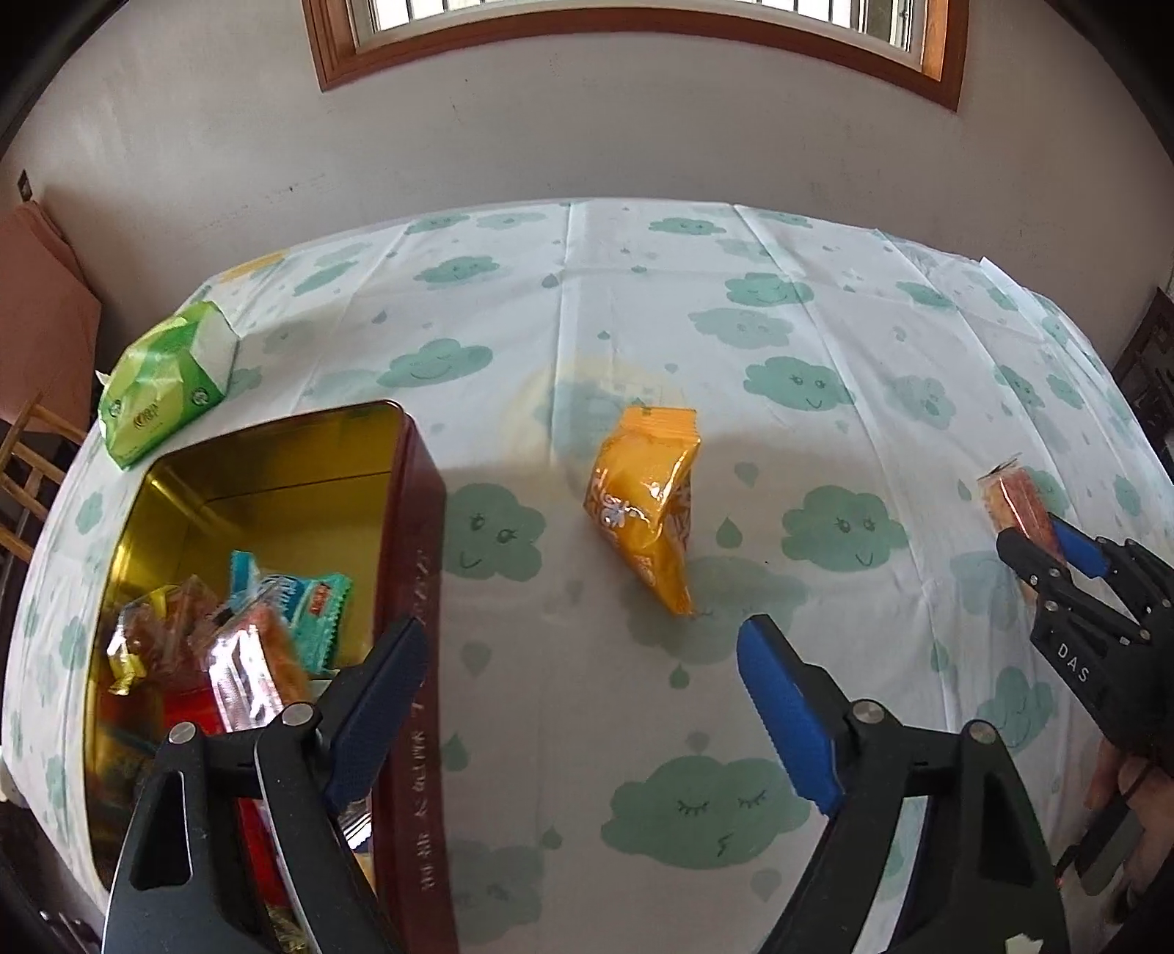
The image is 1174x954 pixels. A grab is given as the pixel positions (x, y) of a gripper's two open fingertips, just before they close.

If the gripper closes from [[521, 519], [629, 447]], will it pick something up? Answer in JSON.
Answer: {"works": false, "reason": "finger_hits_object"}

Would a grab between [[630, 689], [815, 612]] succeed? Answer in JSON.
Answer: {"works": false, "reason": "misses"}

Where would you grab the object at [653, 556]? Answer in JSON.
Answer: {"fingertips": [[594, 537], [717, 467]]}

